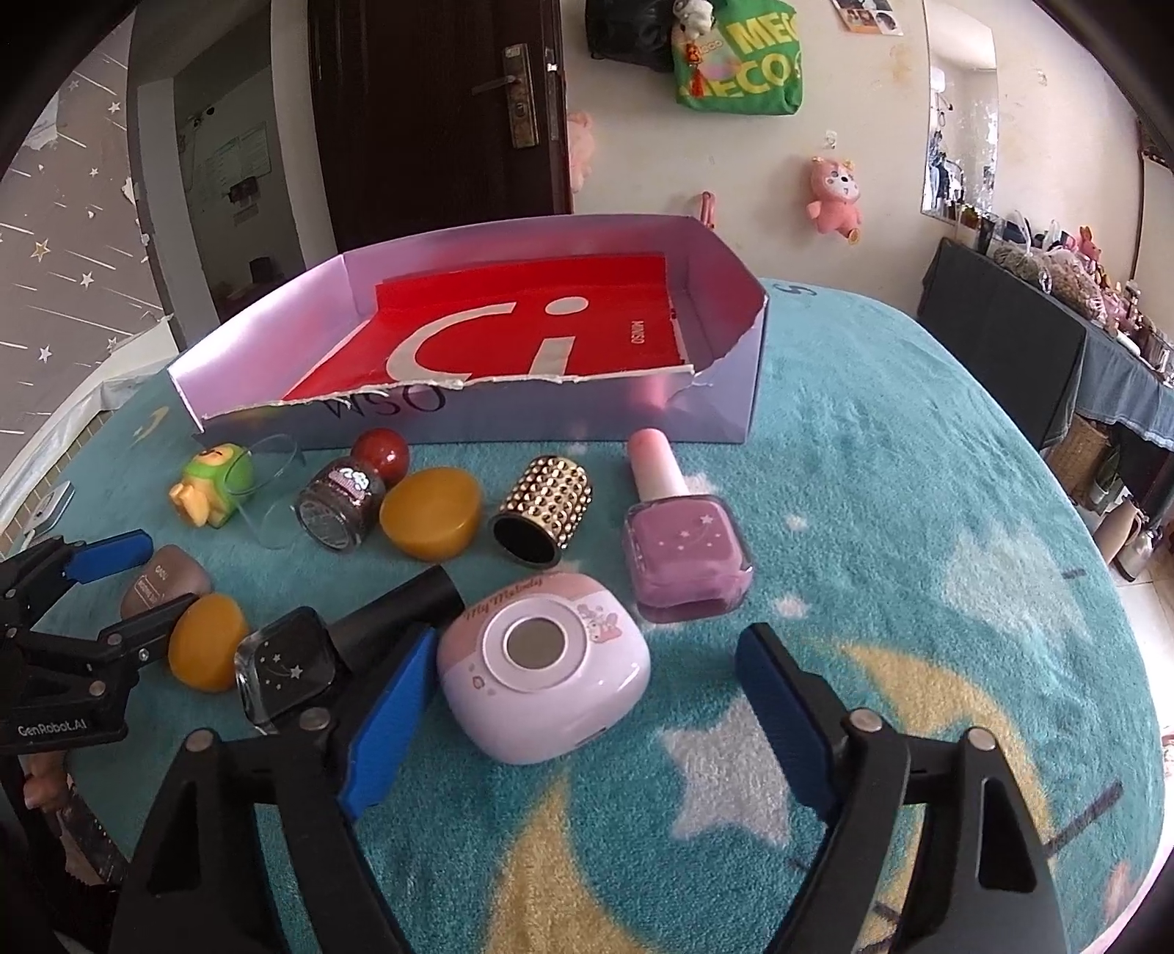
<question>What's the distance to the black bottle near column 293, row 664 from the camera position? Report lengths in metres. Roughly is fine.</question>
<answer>0.10</answer>
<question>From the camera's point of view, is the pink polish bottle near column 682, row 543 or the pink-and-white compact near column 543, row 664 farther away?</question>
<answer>pink polish bottle</answer>
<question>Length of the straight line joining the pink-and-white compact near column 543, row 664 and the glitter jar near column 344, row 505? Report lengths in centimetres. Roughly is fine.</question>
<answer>9</answer>
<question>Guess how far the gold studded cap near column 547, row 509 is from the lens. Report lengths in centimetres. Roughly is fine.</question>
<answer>13</answer>
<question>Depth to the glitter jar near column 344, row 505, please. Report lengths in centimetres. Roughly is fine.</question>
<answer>14</answer>
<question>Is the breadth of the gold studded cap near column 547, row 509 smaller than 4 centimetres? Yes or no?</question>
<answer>yes</answer>
